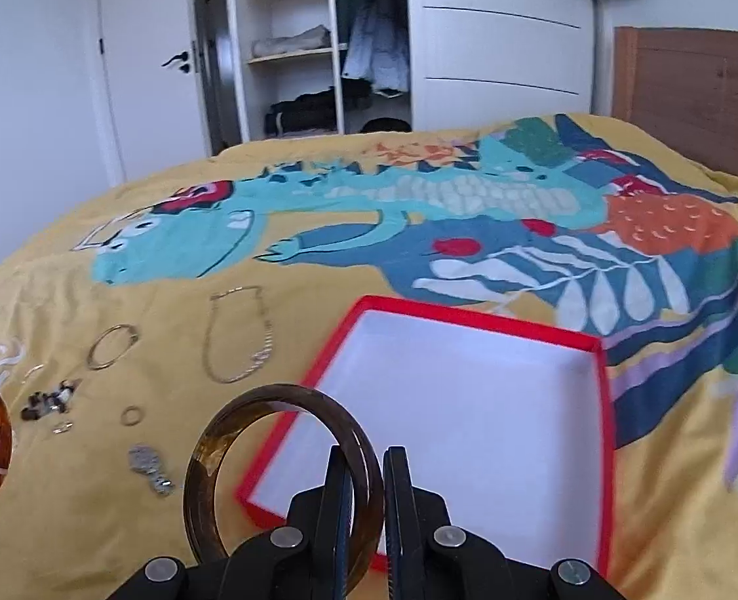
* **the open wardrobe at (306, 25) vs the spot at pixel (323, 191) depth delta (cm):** 92
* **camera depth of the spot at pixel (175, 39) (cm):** 147
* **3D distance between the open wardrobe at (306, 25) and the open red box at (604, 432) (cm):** 208
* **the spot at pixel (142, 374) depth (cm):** 34
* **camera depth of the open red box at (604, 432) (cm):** 22
